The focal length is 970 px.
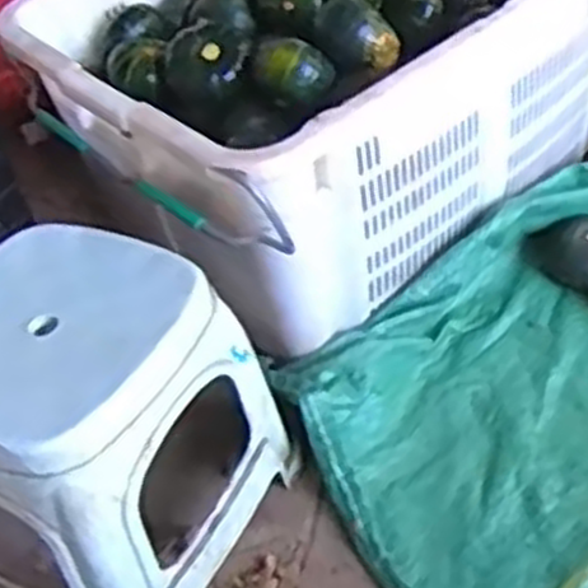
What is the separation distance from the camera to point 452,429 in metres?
1.006

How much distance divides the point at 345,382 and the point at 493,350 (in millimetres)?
193

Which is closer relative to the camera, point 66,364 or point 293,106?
point 66,364

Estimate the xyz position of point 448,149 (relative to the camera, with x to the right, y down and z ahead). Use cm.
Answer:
(16.1, -15.0, 99.5)

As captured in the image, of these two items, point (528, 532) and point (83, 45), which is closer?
point (528, 532)

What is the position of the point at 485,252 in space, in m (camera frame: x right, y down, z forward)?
(0.217, -0.047, 1.087)

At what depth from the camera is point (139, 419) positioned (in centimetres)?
76.9

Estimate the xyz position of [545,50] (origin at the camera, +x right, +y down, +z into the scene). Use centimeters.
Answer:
(26.9, -26.2, 101.2)

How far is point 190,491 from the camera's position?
100.4 cm

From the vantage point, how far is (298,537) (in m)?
0.953

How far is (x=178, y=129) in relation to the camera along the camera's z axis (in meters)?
0.878

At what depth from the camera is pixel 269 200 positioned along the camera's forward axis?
2.775ft

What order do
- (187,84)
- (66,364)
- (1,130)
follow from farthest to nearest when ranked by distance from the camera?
(1,130) → (187,84) → (66,364)

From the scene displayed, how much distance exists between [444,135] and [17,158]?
702 mm

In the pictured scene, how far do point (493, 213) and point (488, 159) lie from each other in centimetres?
7.2

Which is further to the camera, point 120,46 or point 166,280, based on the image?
point 120,46

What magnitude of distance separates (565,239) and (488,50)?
0.856ft

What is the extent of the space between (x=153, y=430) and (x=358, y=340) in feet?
1.014

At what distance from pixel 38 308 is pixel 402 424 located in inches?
15.92

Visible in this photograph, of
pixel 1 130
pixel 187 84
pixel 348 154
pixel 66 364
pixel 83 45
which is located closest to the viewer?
pixel 66 364

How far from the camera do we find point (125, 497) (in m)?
0.774

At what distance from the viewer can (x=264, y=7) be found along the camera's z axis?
1.084m

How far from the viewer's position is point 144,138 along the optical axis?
0.916 meters
